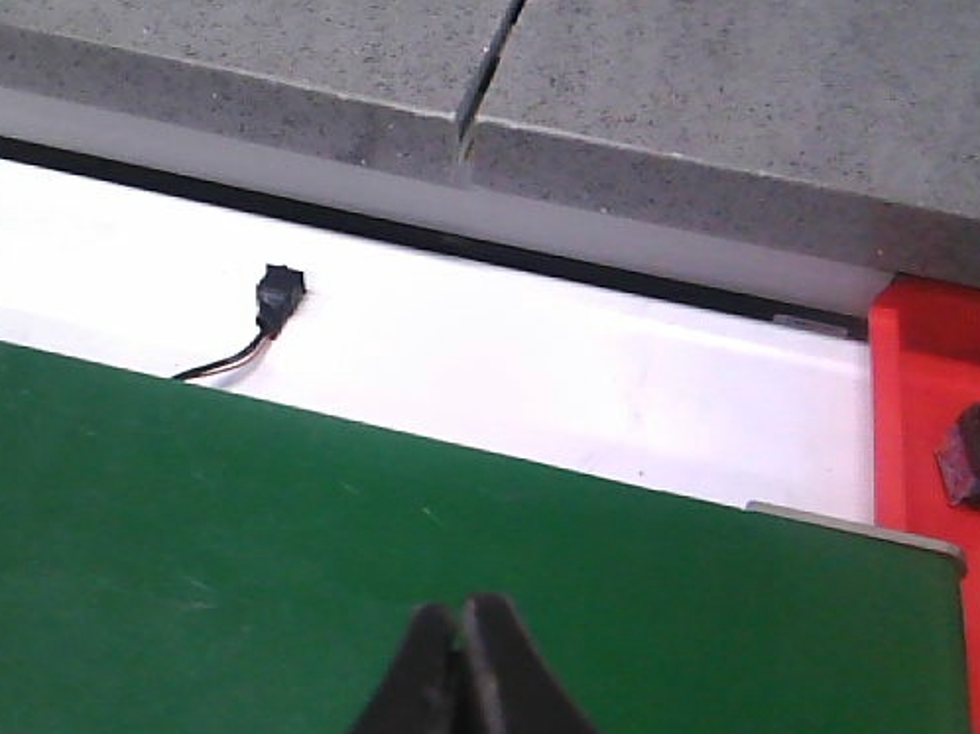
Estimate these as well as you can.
(1) Distance between end-effector fingertips and the red tray at <941, 337>?
Solution: 17.7 in, roughly.
